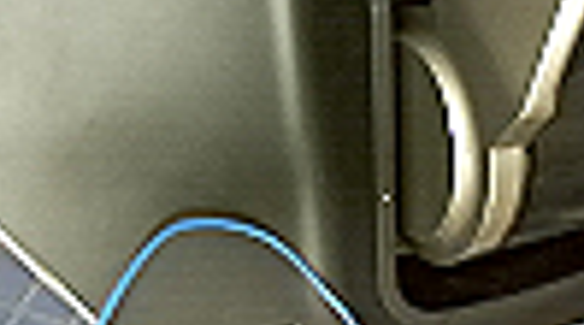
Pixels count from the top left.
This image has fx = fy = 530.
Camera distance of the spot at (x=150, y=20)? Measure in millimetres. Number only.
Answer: 252
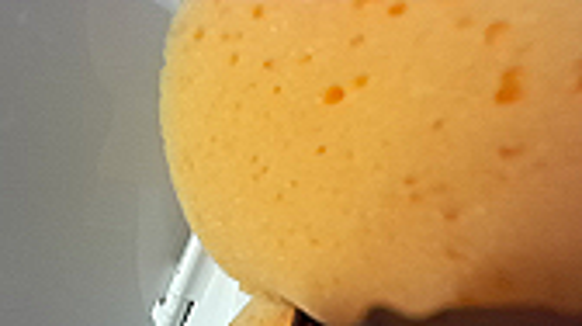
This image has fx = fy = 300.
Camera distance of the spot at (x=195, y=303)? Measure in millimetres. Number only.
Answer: 275
